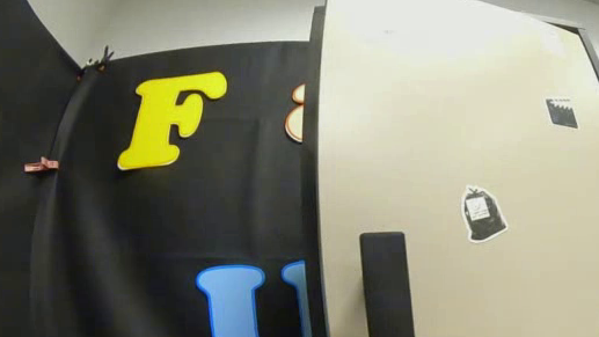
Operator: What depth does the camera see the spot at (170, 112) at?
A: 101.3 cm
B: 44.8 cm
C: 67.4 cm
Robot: A
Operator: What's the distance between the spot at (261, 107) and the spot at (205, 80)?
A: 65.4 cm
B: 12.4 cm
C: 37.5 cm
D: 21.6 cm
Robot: D
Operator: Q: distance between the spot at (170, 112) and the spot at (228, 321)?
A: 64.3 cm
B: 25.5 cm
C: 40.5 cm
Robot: A
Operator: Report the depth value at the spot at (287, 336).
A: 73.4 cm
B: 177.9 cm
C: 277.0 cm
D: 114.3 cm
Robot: A
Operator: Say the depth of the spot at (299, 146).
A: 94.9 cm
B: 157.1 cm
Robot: A
